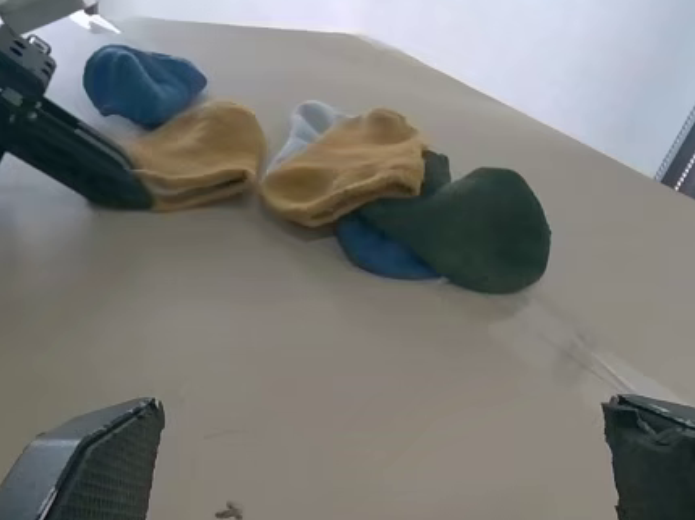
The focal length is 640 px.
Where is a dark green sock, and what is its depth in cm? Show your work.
Pixel: (479, 230)
Edge pixels: (444, 186), (477, 289)
Size in pixels = √((477 − 444)² + (289 − 186)²) = 108 px
Physical size ≈ 6.3 cm
Distance from the camera = focal length × physical size / size in pixels = 640 × 6.3 / 108 = 37.3 cm
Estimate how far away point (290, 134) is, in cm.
45.6
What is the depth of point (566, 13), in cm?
83.2
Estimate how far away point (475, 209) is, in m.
0.361
